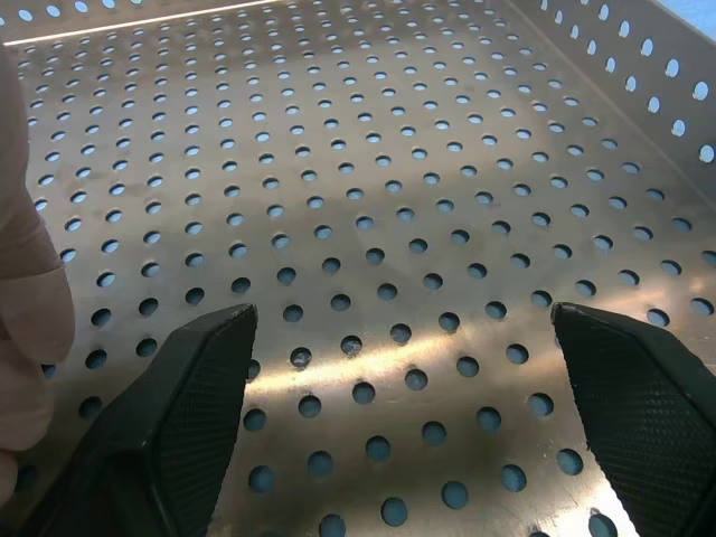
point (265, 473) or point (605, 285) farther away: point (605, 285)
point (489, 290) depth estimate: 0.15 m
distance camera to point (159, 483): 0.06 m
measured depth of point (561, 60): 0.23 m
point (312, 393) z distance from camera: 0.13 m
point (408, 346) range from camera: 0.14 m
